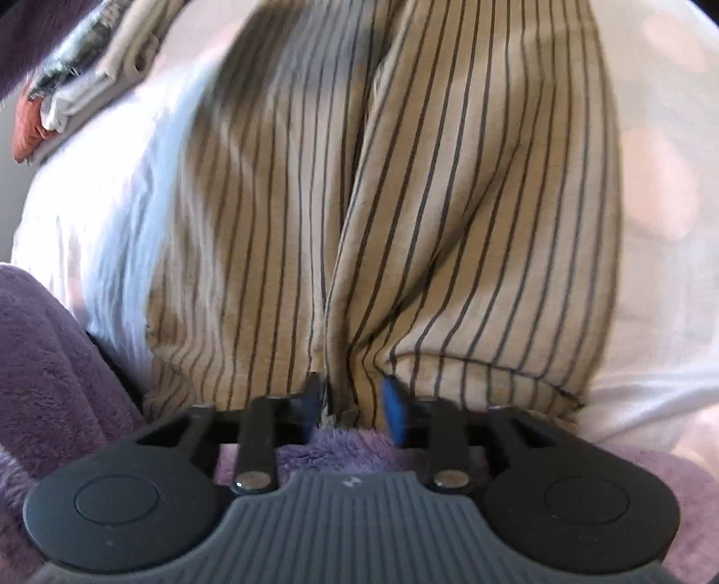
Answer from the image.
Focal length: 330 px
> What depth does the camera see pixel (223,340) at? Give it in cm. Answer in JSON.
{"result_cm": 21.7}
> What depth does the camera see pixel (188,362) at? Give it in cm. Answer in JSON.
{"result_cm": 22.7}
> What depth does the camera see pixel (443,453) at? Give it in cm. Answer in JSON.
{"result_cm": 6.5}
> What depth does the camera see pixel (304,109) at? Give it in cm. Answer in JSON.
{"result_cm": 21.6}
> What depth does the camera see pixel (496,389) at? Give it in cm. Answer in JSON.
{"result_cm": 14.8}
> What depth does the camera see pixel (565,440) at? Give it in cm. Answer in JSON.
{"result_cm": 6.1}
